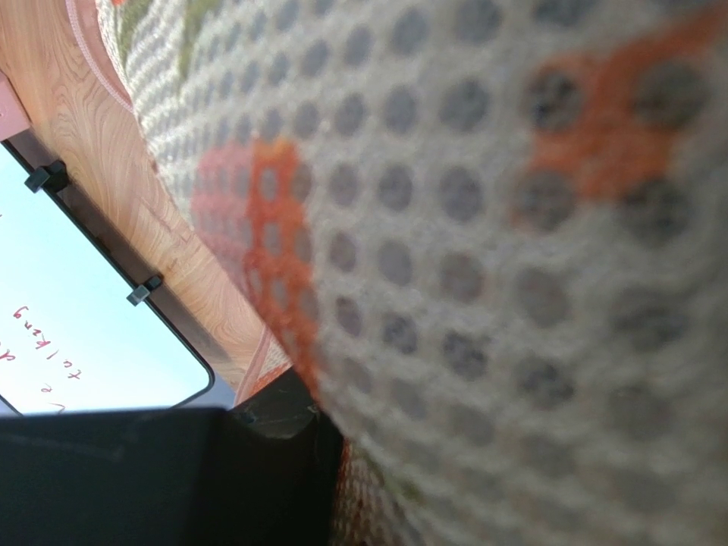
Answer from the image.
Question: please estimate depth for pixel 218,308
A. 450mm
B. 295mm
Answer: A

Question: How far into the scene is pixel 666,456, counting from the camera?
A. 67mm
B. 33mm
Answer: B

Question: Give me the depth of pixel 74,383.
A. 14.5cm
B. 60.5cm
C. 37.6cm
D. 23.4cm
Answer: B

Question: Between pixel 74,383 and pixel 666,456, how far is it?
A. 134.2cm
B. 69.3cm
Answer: B

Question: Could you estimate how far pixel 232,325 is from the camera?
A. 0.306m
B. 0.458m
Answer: B

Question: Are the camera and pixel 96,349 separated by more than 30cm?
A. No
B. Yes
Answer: B

